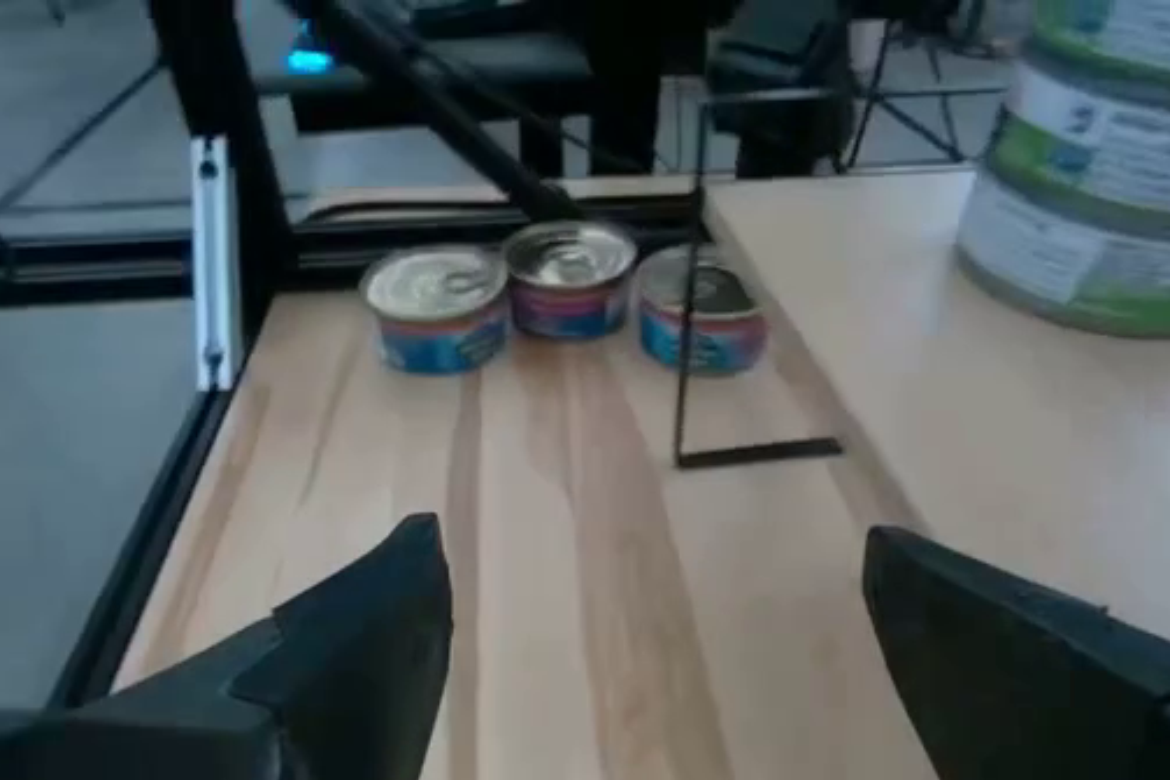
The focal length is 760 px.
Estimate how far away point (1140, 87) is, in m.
0.185
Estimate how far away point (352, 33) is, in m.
0.426
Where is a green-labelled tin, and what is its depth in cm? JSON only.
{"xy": [1131, 282], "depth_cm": 20.9}
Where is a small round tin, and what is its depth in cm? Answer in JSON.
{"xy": [433, 287], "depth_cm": 45.1}
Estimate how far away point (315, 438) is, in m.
0.404
